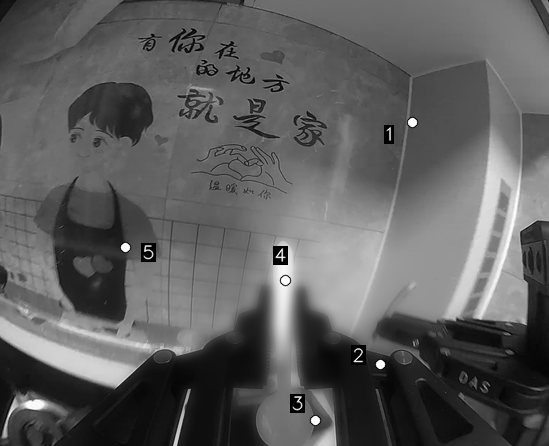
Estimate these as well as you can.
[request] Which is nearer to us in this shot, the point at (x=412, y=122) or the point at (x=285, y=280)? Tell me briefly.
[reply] The closer one is the point at (x=285, y=280).
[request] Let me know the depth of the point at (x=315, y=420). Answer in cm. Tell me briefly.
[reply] Estimated at 24.1 centimeters.
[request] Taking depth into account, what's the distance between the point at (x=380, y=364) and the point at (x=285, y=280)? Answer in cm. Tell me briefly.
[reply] Roughly 6.2 centimeters in a straight line.
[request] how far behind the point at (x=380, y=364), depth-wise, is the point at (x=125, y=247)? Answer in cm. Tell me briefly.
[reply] The point at (x=125, y=247) is farther by 25.3 centimeters.
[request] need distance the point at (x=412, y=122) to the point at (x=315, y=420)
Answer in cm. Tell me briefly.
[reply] Approximately 54.9 centimeters.
